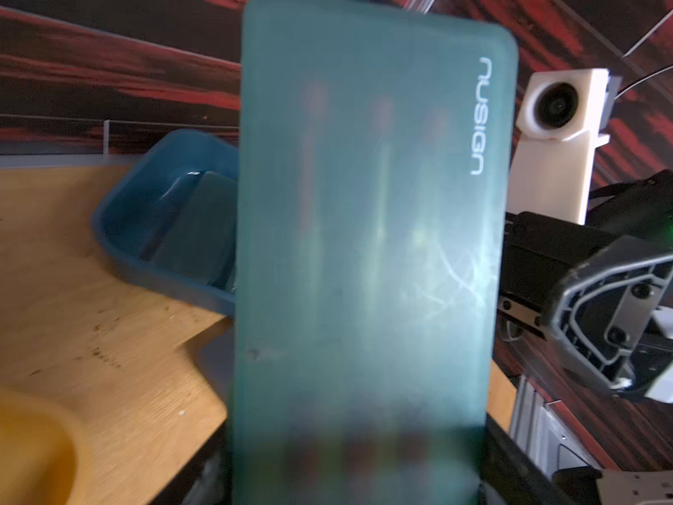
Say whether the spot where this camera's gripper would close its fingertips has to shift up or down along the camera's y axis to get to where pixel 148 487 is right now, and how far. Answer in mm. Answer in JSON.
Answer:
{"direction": "down", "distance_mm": 139}

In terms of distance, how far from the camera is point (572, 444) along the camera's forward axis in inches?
23.87

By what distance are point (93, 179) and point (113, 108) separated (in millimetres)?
90

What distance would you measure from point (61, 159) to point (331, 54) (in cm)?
47.4

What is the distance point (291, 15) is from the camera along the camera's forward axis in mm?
64

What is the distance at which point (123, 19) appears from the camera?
318mm

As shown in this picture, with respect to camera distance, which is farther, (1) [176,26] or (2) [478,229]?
(1) [176,26]

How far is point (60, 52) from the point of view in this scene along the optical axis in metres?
0.309

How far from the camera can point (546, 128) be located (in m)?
0.158

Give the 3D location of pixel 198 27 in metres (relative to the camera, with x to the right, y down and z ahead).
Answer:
(-0.172, -0.264, 0.367)

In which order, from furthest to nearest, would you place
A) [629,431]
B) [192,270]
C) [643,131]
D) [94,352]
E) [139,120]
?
[629,431], [643,131], [139,120], [192,270], [94,352]

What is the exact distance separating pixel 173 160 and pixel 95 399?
282mm

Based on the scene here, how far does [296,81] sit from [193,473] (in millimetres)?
88

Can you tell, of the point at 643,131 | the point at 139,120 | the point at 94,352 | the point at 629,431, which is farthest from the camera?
the point at 629,431

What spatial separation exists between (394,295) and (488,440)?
1.79 inches

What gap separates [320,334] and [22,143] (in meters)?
0.474

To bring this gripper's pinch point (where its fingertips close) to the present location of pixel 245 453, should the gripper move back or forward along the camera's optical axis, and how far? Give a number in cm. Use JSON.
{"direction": "back", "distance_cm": 2.4}

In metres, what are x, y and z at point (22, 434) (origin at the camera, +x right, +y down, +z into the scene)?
(-0.216, 0.117, 0.205)

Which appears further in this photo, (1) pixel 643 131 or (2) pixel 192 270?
(1) pixel 643 131

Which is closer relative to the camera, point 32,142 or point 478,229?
point 478,229

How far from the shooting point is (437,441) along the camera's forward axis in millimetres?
74

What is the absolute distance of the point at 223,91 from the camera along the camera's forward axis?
458 millimetres

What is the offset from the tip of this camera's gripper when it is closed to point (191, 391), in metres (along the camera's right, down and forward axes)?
(-0.158, 0.086, 0.211)

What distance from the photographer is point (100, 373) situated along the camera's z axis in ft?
0.910

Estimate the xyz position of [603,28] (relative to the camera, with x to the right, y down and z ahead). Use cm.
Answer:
(43.8, -34.4, 44.3)

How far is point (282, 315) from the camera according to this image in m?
0.069

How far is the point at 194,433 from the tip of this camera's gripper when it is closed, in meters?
0.269
